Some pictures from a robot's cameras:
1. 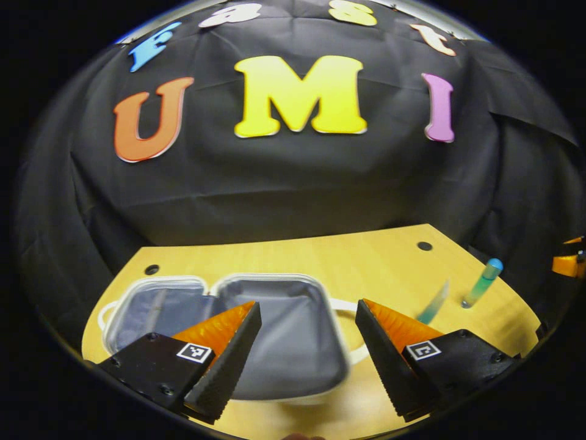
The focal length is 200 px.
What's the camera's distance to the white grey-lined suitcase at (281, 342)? About 266 millimeters from the camera.
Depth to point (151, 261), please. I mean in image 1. About 464 millimeters.
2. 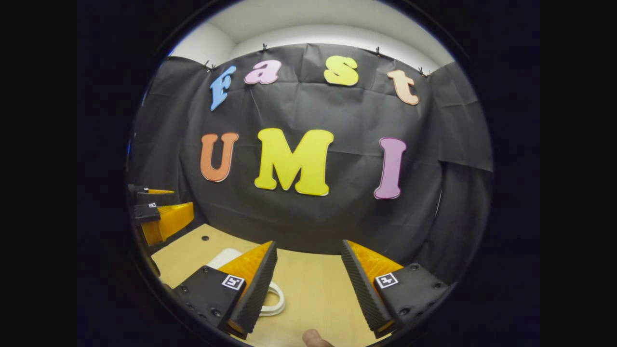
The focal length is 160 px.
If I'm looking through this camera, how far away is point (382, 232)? It's about 740 millimeters away.
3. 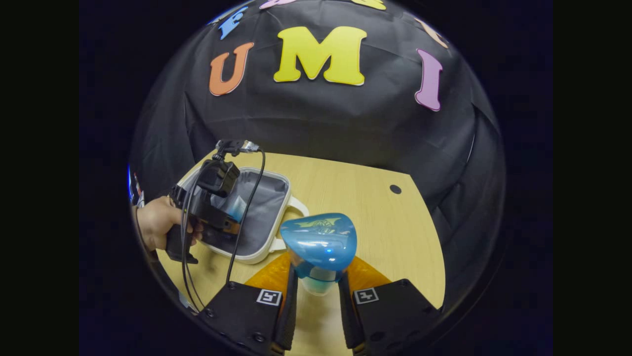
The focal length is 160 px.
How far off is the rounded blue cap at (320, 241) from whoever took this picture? That's 81 millimeters.
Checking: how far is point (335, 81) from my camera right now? 501 millimeters or so.
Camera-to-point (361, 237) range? It's about 416 millimeters away.
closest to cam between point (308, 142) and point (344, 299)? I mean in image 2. Point (344, 299) is the nearer one.
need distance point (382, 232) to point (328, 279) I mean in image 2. Looks like 394 millimeters.
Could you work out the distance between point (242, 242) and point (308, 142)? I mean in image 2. Looks like 726 millimeters.
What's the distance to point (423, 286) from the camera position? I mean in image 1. Around 346 millimeters.
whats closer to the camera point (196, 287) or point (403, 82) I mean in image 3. Point (196, 287) is nearer.
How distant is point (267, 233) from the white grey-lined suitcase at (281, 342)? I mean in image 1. Straight line: 350 millimeters.
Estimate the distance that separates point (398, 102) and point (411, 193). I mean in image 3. Approximately 435 millimeters.
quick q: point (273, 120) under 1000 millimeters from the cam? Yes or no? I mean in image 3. yes
